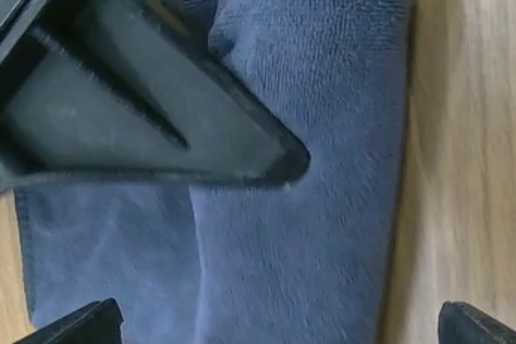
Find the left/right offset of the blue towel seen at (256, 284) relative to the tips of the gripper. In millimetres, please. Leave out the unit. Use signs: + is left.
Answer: 8
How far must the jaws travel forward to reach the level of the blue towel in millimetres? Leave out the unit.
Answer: 25
